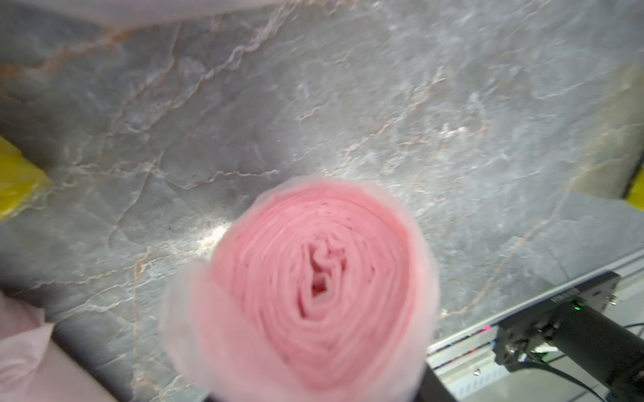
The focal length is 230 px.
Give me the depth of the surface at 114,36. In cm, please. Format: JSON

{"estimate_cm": 8.7}

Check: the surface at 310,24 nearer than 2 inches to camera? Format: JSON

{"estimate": false}

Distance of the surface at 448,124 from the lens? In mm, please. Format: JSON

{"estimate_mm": 144}

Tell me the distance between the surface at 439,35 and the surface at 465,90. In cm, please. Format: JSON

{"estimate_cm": 3.6}

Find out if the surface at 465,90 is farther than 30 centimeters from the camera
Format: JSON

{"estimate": false}

